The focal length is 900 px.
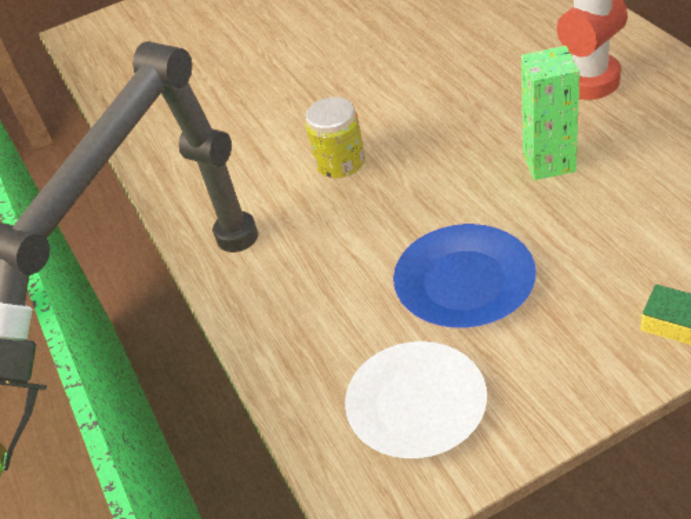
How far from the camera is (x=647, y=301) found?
121.4 centimetres

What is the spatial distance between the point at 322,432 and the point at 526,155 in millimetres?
608

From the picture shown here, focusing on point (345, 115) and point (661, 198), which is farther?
point (345, 115)

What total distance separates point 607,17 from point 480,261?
0.492 m

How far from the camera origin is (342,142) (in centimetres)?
150.6

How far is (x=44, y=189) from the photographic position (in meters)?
1.155

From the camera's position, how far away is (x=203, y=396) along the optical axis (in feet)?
8.036

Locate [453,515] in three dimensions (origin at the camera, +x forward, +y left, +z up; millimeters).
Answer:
(1081, -132, -313)

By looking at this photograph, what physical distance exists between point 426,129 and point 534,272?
418 millimetres

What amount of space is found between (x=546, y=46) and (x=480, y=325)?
72.0 centimetres

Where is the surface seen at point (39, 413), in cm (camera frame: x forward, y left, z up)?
(250.4, 85.1, -42.8)

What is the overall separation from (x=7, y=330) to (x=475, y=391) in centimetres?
60.0

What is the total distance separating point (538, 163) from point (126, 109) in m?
0.654

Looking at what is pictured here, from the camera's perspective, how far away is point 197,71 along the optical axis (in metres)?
1.873

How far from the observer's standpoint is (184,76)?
1.235 meters

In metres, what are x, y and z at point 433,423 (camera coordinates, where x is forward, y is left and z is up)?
(1.175, -0.117, -0.216)

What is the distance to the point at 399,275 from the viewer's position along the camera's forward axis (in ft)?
4.449

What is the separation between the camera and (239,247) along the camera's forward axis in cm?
146.3

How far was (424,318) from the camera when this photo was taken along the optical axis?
1.287m
